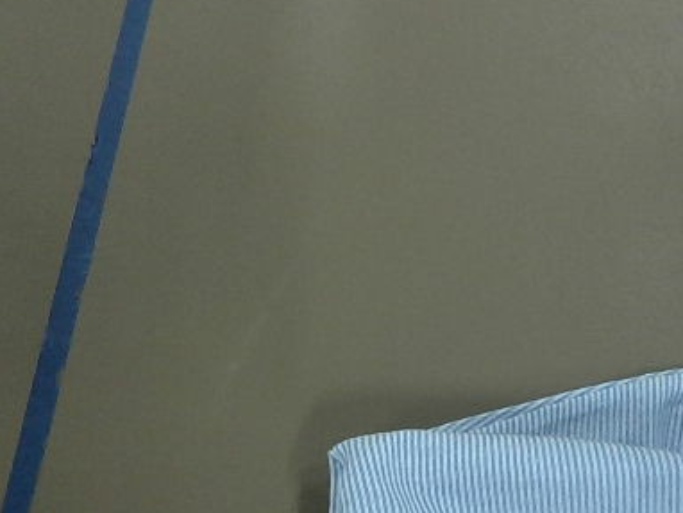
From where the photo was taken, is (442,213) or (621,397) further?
(442,213)

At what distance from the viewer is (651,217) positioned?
0.338 metres

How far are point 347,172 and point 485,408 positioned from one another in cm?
10.9

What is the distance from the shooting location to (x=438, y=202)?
1.105ft

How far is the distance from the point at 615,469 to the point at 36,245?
0.226 meters

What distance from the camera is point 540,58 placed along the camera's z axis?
35.7 centimetres

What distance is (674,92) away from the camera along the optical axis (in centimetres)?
35.5

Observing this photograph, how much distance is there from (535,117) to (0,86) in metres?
0.214

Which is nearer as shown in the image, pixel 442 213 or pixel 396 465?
pixel 396 465

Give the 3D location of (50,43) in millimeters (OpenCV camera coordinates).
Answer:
(-115, -84, 350)

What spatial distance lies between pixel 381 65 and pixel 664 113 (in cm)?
12.3

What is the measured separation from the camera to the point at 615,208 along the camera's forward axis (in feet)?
1.111

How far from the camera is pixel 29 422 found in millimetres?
308

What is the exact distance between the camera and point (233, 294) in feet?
1.063

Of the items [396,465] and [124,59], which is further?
[124,59]

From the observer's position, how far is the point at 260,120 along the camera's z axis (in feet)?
1.130

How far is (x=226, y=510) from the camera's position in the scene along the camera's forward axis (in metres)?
0.301

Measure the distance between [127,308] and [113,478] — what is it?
2.46 inches

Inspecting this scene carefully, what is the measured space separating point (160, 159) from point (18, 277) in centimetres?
6.9

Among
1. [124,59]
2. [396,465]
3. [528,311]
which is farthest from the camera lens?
[124,59]

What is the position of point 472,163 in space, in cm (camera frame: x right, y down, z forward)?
(5.4, -3.8, 34.2)

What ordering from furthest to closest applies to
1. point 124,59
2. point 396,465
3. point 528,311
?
point 124,59, point 528,311, point 396,465

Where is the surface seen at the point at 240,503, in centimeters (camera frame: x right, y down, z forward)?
(-3.6, 8.9, 30.2)
